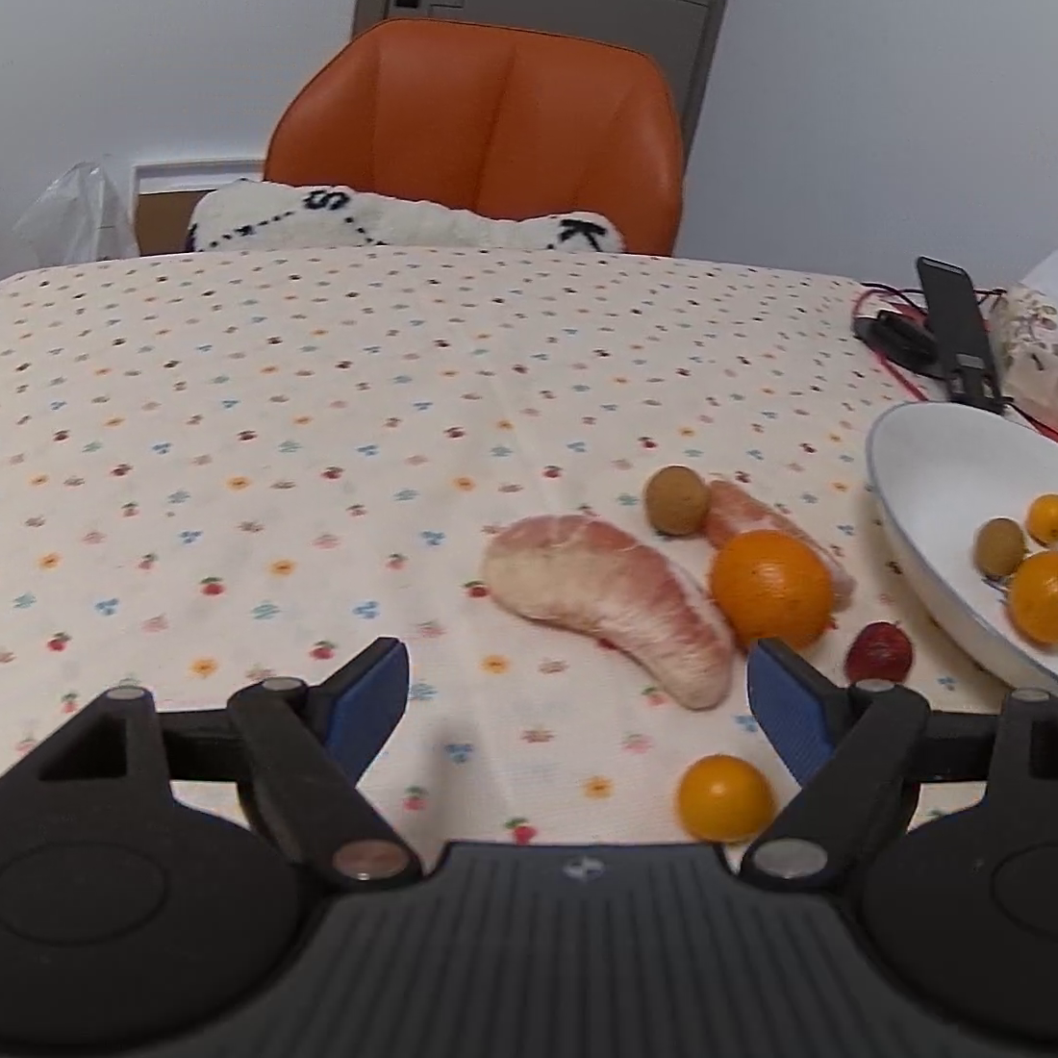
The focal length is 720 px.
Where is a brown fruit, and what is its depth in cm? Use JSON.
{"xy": [676, 499], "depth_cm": 26.8}
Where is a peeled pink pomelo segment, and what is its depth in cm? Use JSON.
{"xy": [575, 573], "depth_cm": 22.8}
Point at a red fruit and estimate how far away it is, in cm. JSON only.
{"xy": [879, 651], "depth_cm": 22.0}
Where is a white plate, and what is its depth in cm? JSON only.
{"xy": [944, 465], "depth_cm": 32.7}
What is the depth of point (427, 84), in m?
0.726
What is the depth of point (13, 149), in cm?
111.6
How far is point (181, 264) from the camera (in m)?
0.402
